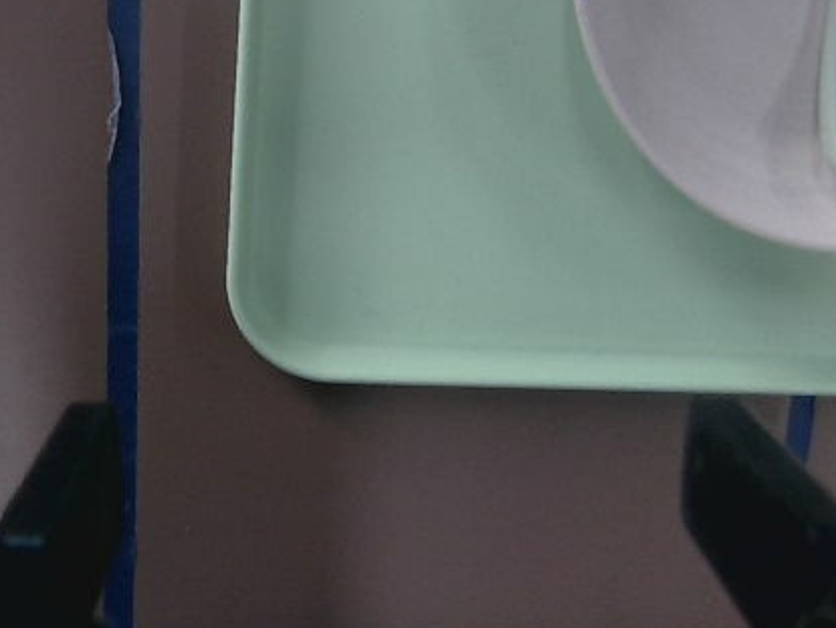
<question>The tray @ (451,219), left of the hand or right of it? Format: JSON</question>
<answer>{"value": "right"}</answer>
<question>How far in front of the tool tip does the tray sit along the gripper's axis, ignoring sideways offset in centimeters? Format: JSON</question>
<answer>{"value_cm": 15.0}</answer>
